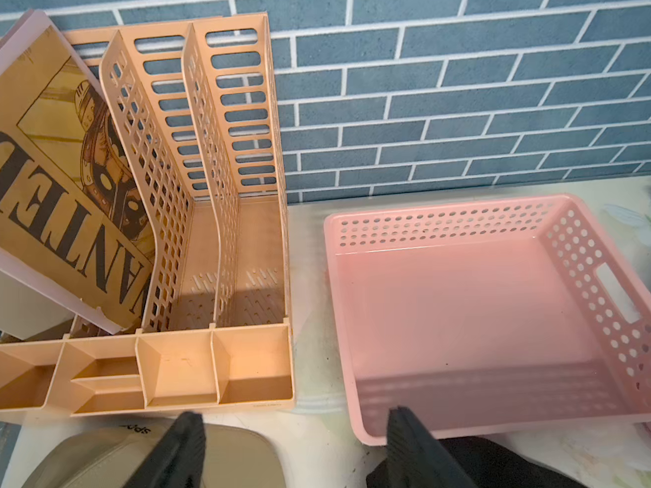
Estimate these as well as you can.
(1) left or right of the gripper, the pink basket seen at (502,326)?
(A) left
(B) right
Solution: B
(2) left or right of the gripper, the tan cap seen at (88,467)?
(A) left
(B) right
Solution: A
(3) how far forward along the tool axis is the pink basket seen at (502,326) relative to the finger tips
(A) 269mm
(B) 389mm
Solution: A
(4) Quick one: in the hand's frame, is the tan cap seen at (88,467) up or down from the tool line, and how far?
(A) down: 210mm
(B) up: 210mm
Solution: A
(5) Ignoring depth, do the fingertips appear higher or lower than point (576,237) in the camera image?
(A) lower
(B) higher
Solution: A
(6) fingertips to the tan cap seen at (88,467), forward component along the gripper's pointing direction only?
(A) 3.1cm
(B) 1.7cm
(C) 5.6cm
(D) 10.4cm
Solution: D
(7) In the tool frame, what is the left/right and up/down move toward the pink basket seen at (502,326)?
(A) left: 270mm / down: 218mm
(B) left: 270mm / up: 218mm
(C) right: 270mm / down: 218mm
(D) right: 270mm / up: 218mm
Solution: C
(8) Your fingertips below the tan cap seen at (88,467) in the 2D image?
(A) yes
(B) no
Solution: B
